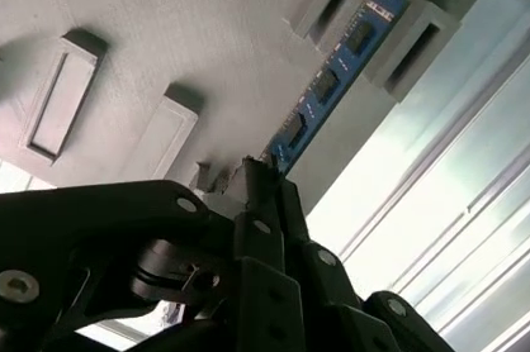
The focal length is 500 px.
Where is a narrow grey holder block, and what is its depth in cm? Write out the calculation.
Pixel: (61, 96)
Endpoints: (37, 155), (87, 32)
Size in the image = sqrt((87 - 37)^2 + (155 - 32)^2) = 133 px
Real size: about 5.9 cm
Distance from the camera = focal length * real size / size in the image = 500 * 5.9 / 133 = 22.2 cm
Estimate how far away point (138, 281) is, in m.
0.111
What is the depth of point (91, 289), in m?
0.103
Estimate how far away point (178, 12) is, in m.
0.204
